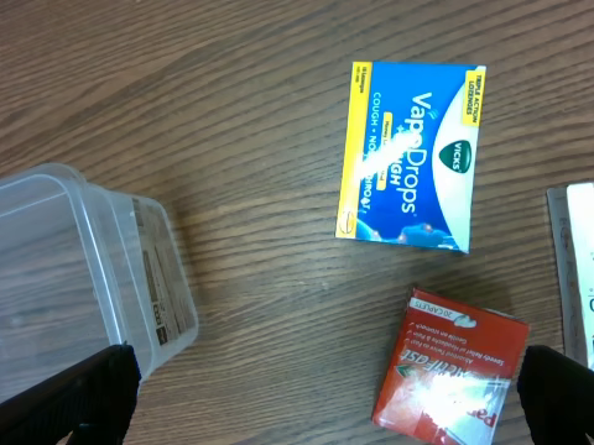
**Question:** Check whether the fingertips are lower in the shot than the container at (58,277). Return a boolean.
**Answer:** True

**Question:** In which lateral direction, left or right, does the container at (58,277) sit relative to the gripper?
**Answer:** Left

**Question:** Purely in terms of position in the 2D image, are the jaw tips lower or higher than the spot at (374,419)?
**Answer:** Higher

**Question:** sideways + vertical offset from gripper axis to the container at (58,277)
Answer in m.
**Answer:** 0.208m left, 0.098m down

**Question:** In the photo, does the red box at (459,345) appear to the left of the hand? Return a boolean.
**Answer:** False

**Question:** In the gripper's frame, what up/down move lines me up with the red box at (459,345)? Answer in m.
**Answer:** 0.092m down

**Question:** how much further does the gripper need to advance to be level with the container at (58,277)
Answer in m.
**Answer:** Approximately 0.191m

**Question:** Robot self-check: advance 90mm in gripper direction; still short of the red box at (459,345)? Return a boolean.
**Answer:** True

